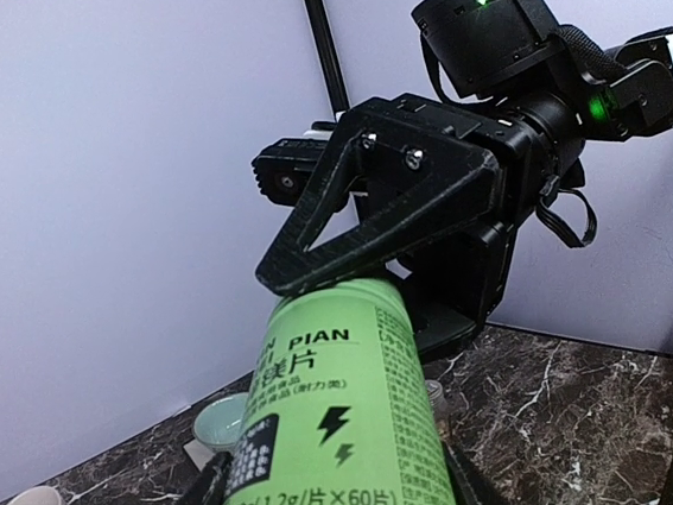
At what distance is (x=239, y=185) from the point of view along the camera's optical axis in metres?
0.77

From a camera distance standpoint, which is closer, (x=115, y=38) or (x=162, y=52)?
(x=115, y=38)

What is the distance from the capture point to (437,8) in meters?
0.18

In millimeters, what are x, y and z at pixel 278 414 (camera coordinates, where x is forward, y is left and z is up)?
(77, 12, -32)

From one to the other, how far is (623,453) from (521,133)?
44.4 centimetres

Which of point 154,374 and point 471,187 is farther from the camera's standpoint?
point 154,374

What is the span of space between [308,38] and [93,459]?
0.97m

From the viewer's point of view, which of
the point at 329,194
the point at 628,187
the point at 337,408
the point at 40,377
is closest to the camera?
the point at 337,408

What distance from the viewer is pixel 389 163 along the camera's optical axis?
0.14 meters

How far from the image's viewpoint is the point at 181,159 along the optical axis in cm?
69.1

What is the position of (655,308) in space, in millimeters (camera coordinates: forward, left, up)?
(521, -524, -91)

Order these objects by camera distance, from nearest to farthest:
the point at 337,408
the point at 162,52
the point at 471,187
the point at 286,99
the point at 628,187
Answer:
the point at 337,408, the point at 471,187, the point at 628,187, the point at 162,52, the point at 286,99

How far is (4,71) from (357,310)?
0.73 metres

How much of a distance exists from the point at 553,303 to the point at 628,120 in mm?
578

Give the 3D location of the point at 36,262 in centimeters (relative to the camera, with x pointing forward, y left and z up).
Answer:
(53.8, 48.8, -1.5)

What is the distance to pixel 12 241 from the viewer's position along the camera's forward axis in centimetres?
50.9

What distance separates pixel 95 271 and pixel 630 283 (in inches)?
35.14

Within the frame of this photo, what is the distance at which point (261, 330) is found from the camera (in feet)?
2.69

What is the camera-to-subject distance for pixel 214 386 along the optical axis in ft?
2.48

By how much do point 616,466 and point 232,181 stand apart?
0.77 meters

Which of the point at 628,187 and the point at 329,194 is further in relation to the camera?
the point at 628,187

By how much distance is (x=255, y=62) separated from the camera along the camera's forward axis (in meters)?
0.77

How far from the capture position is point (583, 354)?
1.807 ft
